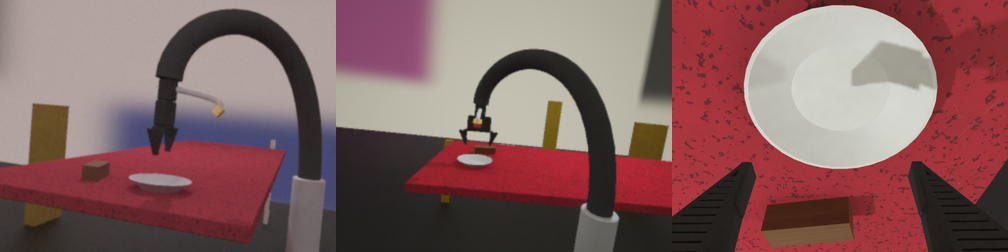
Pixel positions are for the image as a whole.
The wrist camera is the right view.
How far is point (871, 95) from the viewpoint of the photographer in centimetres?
20.5

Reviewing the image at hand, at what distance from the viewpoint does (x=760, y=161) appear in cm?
26.1

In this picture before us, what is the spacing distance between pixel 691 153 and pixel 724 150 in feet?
0.12

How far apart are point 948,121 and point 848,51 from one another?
4.59 inches

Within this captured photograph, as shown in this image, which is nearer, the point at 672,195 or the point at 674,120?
the point at 674,120

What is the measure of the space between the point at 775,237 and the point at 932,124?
0.729ft

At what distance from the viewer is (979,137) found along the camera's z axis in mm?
240

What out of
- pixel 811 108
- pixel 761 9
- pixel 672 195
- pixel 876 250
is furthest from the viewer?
pixel 876 250

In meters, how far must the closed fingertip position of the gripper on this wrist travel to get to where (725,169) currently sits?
0.17

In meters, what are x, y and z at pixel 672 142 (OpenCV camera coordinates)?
(-0.165, 0.016, 0.243)

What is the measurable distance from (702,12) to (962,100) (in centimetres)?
21.2

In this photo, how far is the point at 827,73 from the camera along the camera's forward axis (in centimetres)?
19.2

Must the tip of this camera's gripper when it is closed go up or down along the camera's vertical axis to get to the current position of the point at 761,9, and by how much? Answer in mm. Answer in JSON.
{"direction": "up", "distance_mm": 104}

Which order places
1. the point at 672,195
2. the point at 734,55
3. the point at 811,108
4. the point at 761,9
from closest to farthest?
the point at 761,9 < the point at 734,55 < the point at 811,108 < the point at 672,195

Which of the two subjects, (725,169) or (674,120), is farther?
(725,169)

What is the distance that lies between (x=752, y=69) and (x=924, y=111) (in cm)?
13.2

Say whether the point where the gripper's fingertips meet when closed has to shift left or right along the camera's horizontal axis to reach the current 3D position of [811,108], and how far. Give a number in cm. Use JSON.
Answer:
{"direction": "left", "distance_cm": 2.0}

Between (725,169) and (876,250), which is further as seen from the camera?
(876,250)

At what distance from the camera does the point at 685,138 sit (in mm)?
240

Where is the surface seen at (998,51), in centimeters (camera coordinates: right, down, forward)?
(11.9, -5.6, 18.5)

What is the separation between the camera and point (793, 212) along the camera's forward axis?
0.973 ft

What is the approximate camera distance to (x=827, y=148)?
0.757 ft

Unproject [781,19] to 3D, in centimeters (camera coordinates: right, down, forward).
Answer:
(-4.0, -7.3, 17.0)

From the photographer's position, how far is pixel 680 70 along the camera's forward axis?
0.637 ft

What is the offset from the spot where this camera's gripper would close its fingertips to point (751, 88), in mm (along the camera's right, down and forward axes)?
(-60, -53, 34)

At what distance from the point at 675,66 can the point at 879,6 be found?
161mm

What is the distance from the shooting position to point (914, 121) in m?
0.20
